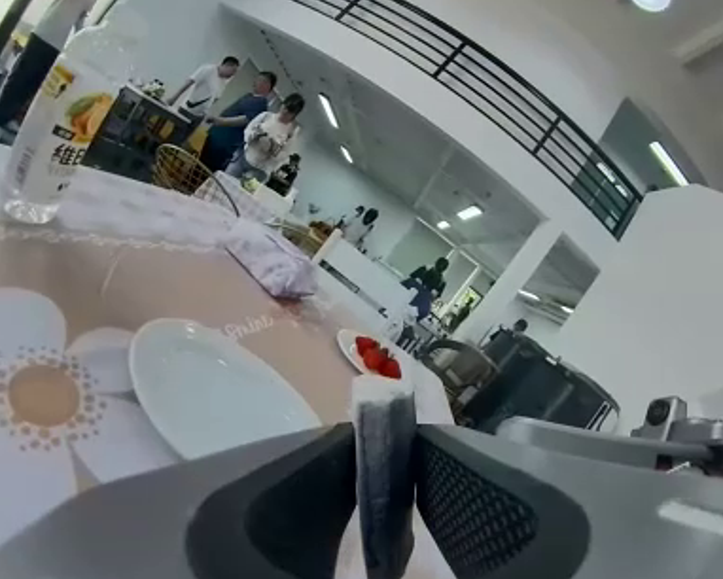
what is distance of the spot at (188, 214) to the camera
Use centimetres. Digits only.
47.3
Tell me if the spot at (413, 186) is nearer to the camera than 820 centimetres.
Yep
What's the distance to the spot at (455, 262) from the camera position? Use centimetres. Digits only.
445.9
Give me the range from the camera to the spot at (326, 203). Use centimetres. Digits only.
482.6
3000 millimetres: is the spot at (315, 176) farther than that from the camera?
Yep
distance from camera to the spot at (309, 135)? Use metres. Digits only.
4.748
